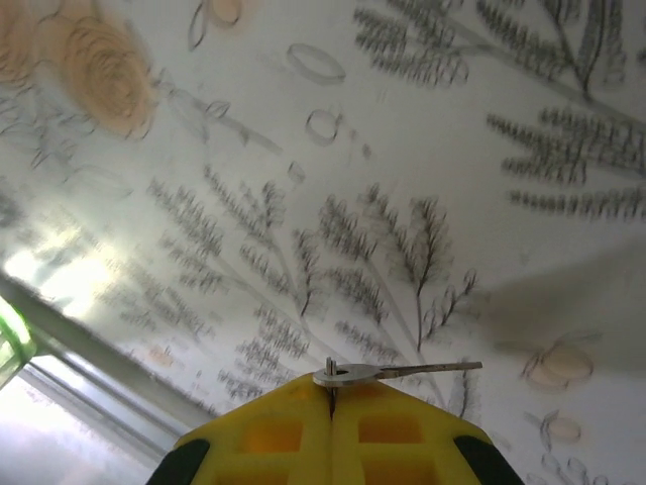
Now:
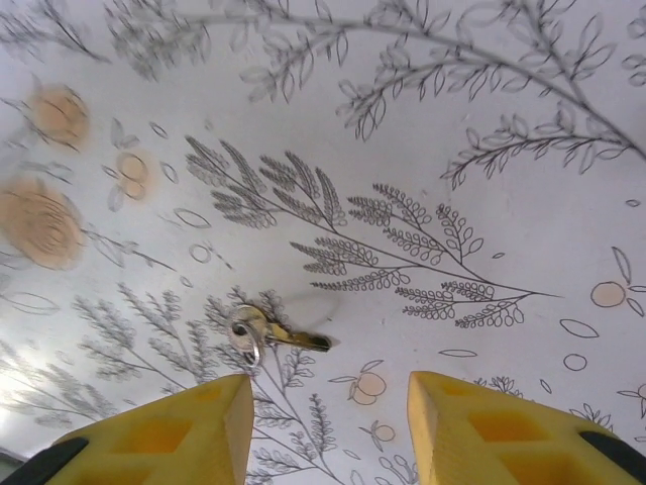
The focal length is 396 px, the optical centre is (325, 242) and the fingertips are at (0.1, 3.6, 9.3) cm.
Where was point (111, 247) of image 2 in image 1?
[193, 107]
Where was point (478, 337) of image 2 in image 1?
out of view
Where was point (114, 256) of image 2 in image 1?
[197, 122]
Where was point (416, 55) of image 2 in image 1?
out of view
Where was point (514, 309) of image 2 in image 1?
out of view
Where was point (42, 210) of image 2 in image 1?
[102, 48]
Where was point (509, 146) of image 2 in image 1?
out of view
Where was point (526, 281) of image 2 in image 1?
out of view
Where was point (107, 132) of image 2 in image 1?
out of view
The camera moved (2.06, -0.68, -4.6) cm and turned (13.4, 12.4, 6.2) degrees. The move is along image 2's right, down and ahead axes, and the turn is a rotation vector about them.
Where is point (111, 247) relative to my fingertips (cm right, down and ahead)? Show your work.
Same point in image 1: (193, 107)
Lens distortion: small
Corrected for the turn = (193, 107) rotated by (-13.4, -12.4, -6.2) degrees = (88, 216)
Disparity in y = 216 - 247 = -31 px
Pixels from centre = 216 - 242 = -26 px
Depth = (focal length * move down - pixels from centre * move ahead) / disparity = (396 * (-0.68) - (-26) * (-4.6)) / (-31) = (-269.28 - 119.6) / (-31) = -388.88 / (-31) = 12.5 cm
Right of the camera = (x - centre x) * depth / focal length = (111 - 325) * 12.5 / 396 = -6.8 cm
Down from the camera = (y - centre y) * depth / focal length = (247 - 242) * 12.5 / 396 = 0.2 cm
From the fingertips = (right, down, depth) - fingertips = (-6.8, 0.2, 12.5) - (0.1, 3.6, 9.3) = (-6.9, -3.4, 3.2) cm
Would the fingertips close on that exact spot? no
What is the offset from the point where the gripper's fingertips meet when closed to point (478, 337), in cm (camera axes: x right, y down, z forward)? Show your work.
Same point in image 1: out of view, so can't triangulate
Estimated depth ~ 11.7 cm
Right of the camera = (x - centre x) * depth / focal length = (478 - 325) * 11.7 / 396 = 4.5 cm
Down from the camera = (y - centre y) * depth / focal length = (337 - 242) * 11.7 / 396 = 2.8 cm
From the fingertips = (right, down, depth) - fingertips = (4.5, 2.8, 11.7) - (0.1, 3.6, 9.3) = (4.4, -0.8, 2.4) cm
Would the fingertips close on that exact spot? no
